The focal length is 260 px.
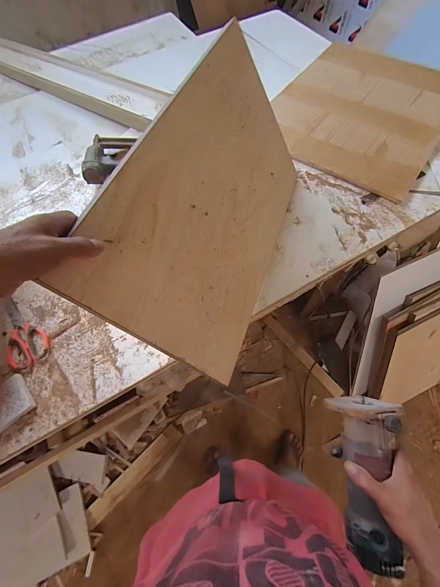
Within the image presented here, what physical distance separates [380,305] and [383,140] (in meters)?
0.489

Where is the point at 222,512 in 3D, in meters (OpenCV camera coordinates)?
(0.003, 0.283, 0.334)

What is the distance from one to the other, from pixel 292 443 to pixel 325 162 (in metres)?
1.093

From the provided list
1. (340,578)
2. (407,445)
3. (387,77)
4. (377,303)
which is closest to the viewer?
(340,578)

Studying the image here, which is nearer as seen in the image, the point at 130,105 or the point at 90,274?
the point at 90,274

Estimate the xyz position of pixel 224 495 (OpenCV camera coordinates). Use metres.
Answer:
(0.007, 0.291, 0.371)

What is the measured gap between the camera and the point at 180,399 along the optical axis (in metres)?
1.186

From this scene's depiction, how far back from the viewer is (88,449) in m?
1.114

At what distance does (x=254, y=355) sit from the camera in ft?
4.181

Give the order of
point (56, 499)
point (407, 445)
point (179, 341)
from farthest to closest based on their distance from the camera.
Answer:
1. point (407, 445)
2. point (56, 499)
3. point (179, 341)

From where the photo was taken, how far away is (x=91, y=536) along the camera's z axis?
1.021 meters

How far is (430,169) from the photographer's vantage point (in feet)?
2.341

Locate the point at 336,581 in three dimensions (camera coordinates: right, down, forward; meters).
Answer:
(0.110, 0.270, 0.242)

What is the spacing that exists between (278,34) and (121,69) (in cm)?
66.5

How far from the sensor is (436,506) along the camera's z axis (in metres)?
1.048

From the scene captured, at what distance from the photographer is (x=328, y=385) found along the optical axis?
1.184 m

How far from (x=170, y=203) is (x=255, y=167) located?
26.9 centimetres

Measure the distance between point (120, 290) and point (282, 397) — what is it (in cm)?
110.8

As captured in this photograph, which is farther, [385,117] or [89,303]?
[385,117]

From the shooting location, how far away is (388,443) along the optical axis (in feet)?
1.235

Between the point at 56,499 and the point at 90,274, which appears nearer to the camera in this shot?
the point at 90,274

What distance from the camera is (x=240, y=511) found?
0.334m

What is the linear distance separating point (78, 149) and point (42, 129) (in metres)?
0.217
